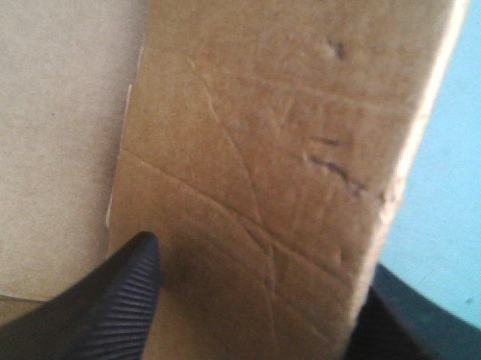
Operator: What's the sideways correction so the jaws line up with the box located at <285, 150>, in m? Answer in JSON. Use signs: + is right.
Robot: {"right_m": 0.011}
